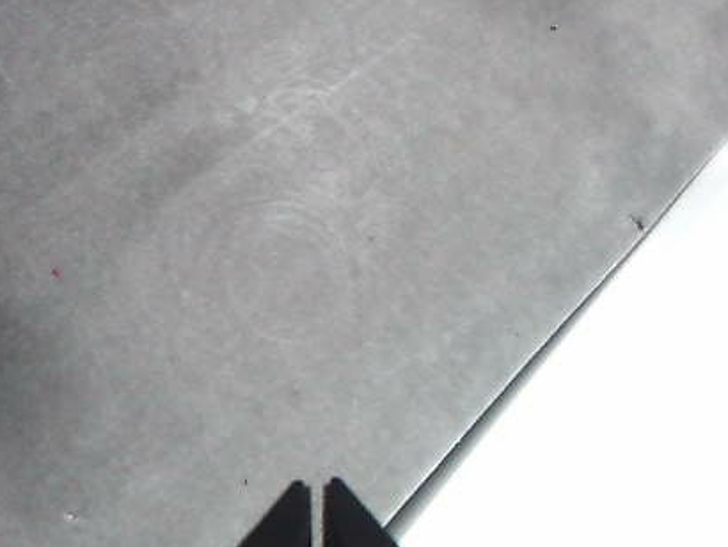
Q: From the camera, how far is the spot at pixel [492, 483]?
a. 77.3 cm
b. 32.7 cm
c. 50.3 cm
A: b. 32.7 cm
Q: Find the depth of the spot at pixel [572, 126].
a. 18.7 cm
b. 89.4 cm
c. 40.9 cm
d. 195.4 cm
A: c. 40.9 cm
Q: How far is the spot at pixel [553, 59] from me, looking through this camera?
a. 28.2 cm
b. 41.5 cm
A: b. 41.5 cm
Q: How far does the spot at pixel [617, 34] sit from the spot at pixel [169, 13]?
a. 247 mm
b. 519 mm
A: a. 247 mm
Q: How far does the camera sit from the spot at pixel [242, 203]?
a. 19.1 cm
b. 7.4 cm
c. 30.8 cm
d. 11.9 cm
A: c. 30.8 cm
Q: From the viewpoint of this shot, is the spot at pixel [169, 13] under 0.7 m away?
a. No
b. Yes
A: b. Yes
